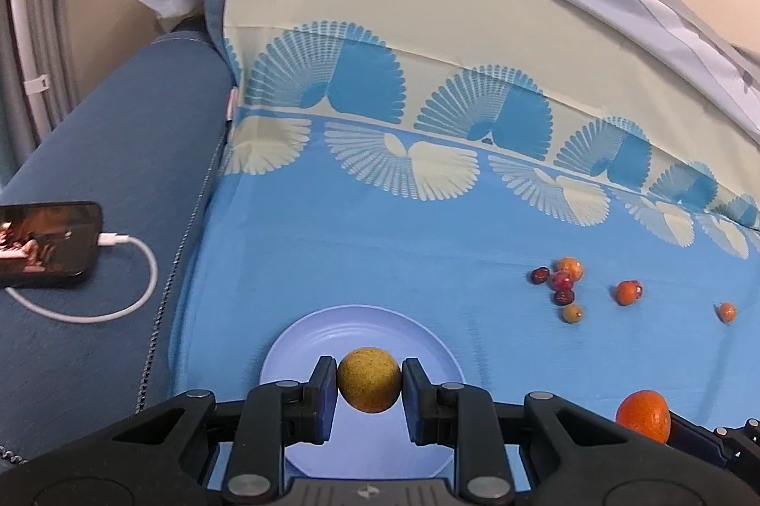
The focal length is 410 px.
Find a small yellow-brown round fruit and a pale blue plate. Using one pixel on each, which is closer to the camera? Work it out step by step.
Small yellow-brown round fruit: at (368, 380), depth ≈ 13.0 cm
Pale blue plate: at (323, 335), depth ≈ 41.1 cm
Depths: 13.0 < 41.1
Closer to the camera: small yellow-brown round fruit
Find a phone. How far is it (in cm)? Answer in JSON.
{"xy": [22, 245], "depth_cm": 21.3}
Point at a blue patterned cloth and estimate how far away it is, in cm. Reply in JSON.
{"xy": [384, 253], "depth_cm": 52.9}
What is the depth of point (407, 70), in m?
0.62
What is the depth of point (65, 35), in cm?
62.0
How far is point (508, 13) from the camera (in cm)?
56.3
